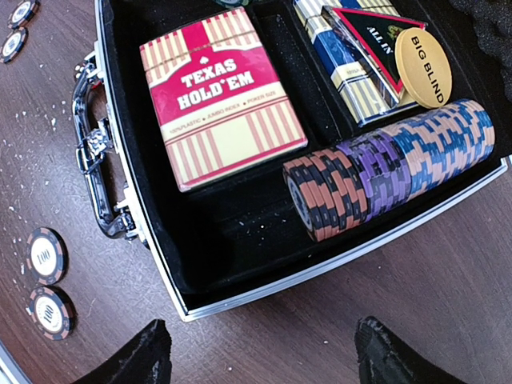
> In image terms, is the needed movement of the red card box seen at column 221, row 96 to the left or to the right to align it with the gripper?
Right.
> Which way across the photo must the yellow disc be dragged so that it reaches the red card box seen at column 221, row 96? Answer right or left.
Left.
